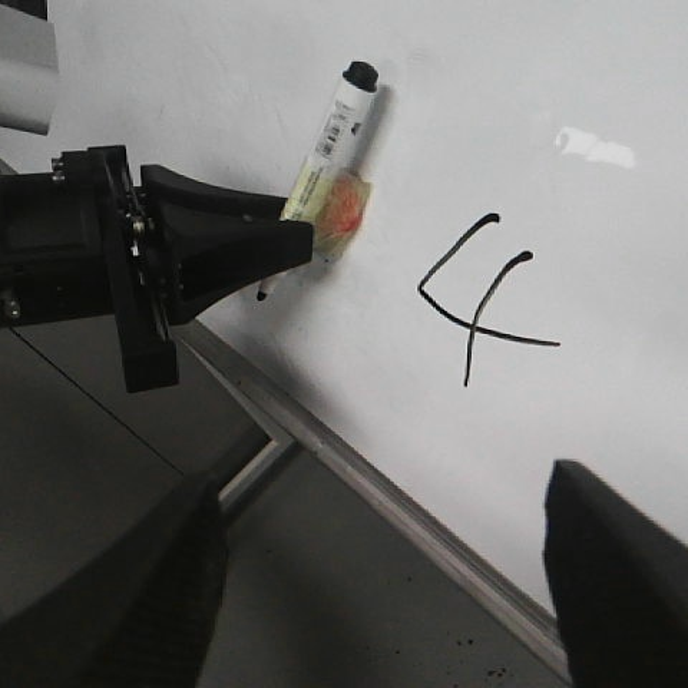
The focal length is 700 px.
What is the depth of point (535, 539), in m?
0.286
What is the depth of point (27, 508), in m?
1.219
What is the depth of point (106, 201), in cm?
27.6
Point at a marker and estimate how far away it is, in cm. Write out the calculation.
Location: (336, 149)
Opposite edges: (318, 138), (354, 154)
Size in the image = √((354 - 318)² + (154 - 138)²) = 39 px
Actual size ≈ 1.7 cm
Depth = focal length × actual size / size in the image = 700 × 1.7 / 39 = 30.5 cm
